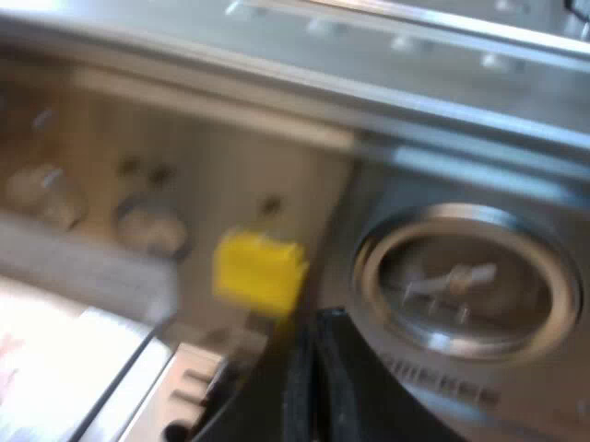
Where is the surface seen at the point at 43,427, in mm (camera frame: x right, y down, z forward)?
(-156, 119, 342)

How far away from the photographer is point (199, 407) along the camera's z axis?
13.98 inches

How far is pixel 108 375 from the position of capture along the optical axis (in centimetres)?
37.3

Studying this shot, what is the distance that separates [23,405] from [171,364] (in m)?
0.092

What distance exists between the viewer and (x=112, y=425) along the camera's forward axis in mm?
343

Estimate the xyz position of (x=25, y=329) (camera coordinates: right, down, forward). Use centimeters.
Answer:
(-22.2, 7.9, 45.4)

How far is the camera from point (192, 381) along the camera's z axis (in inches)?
14.50

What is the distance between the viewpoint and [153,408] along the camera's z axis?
13.88 inches

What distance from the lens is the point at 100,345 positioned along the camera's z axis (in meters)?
0.390

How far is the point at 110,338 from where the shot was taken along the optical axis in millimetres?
396

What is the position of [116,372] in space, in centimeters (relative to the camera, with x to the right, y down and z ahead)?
(-12.3, 9.4, 37.5)

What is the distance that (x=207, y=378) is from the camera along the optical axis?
14.57 inches

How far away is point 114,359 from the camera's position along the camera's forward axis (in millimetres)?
383
